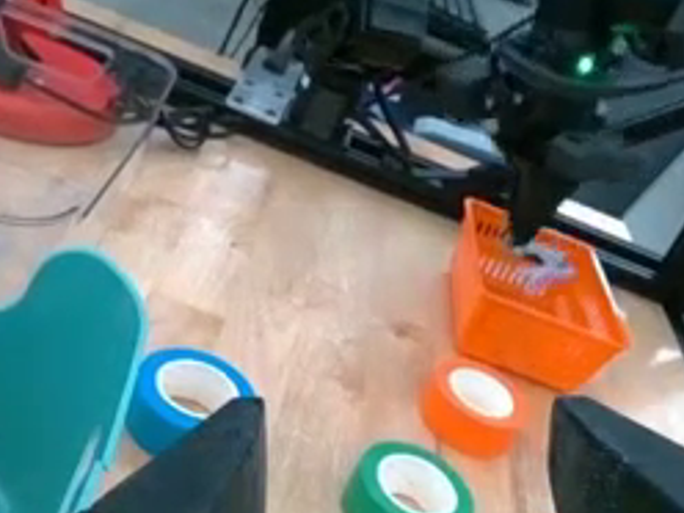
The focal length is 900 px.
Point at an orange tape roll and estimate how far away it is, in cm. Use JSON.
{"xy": [470, 404], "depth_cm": 52.4}
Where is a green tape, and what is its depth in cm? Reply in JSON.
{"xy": [409, 500], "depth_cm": 43.7}
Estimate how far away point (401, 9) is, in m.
0.725
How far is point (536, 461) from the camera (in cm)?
54.3
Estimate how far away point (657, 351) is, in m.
0.741
